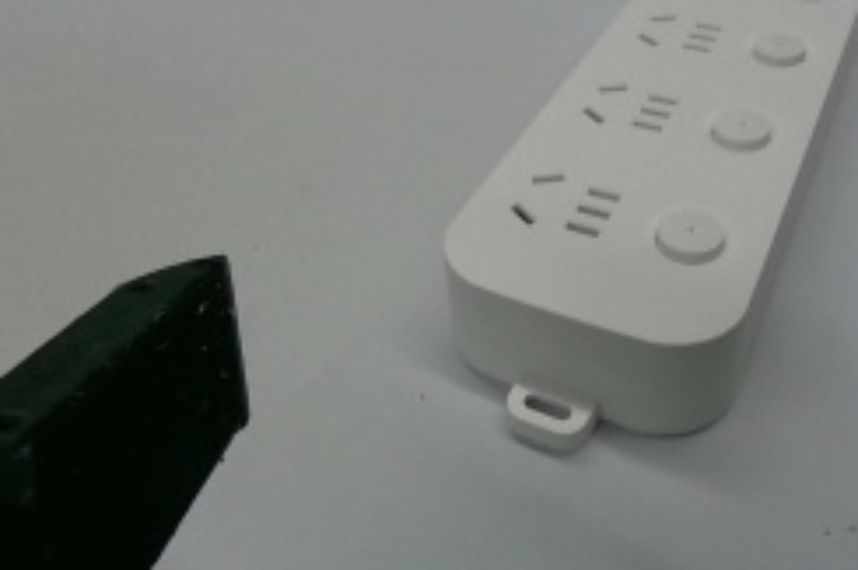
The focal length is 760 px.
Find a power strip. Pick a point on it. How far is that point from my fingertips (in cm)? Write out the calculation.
Where the fingertips would meet: pixel (580, 309), depth ≈ 11.2 cm
Power strip: pixel (618, 232), depth ≈ 16.8 cm
Forward = object depth − fingertip depth = 16.8 − 11.2 = 5.6 cm
Right of the fingertips ≈ 1.3 cm
Down from the fingertips ≈ -1.4 cm
Straight-line distance = √(forward² + right² + down²) = √(5.6² + 1.3² + (-1.4)²) = 5.9 cm
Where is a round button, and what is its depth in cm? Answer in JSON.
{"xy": [688, 232], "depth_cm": 16.3}
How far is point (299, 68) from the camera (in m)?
0.29
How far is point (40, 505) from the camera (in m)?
0.06
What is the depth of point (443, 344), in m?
0.19
